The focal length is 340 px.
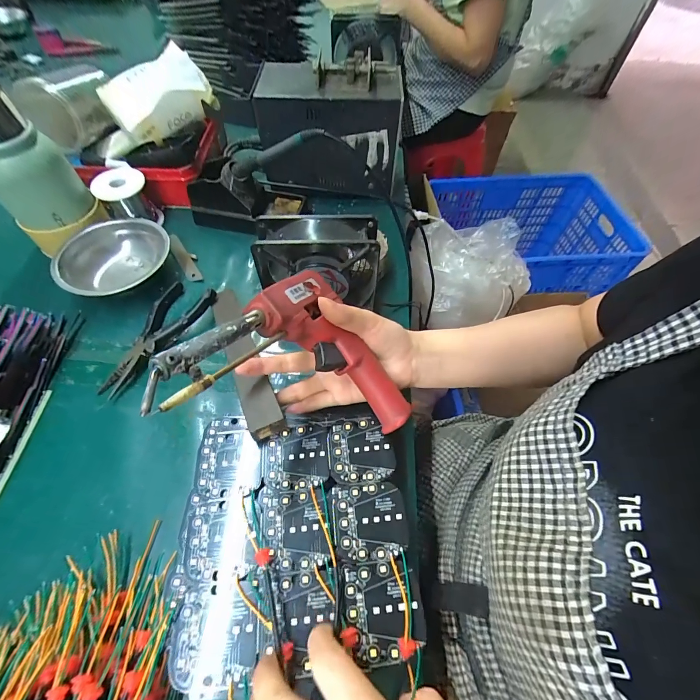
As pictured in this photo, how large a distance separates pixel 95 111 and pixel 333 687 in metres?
0.738

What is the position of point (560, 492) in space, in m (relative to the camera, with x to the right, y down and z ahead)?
(0.125, 0.085, 0.204)

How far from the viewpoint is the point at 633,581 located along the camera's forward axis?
0.533 feet

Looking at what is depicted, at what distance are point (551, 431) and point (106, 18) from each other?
1.624 m

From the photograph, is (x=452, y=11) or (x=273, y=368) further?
(x=452, y=11)

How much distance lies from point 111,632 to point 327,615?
15.6 cm

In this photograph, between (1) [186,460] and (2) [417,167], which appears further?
(2) [417,167]

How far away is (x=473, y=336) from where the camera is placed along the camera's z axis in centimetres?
34.2

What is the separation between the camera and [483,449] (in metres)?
0.425

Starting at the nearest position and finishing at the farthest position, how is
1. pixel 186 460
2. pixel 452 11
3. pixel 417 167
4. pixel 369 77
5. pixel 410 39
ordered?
pixel 186 460 < pixel 369 77 < pixel 452 11 < pixel 410 39 < pixel 417 167

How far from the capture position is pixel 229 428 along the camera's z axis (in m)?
0.301

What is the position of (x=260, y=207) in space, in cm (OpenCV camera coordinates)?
(-12.4, -19.7, 47.6)

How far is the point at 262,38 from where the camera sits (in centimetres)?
59.1

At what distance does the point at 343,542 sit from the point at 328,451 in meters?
0.068

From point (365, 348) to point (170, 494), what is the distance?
0.723ft

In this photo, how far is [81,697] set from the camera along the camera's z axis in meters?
0.210

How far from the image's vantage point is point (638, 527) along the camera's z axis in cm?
17.2

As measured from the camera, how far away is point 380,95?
0.421 m

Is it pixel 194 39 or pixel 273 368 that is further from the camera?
pixel 194 39

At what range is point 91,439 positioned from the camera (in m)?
0.337

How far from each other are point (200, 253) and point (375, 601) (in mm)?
435

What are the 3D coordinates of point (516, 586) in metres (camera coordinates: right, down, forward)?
(0.091, 0.129, 0.188)

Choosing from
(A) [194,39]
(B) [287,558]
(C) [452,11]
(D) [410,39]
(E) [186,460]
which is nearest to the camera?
(B) [287,558]
